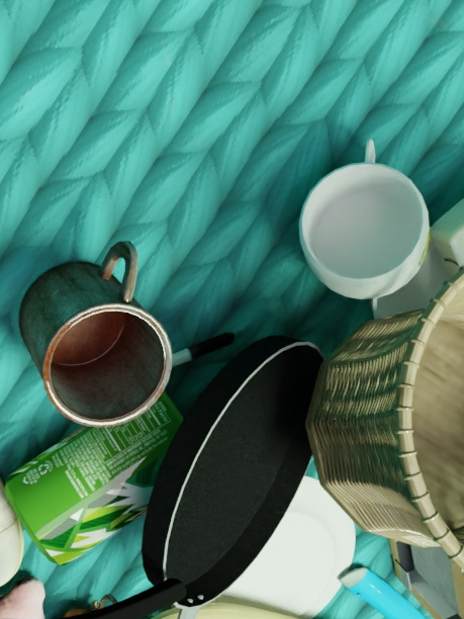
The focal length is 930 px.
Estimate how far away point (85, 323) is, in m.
0.611
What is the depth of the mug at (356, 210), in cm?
69.8
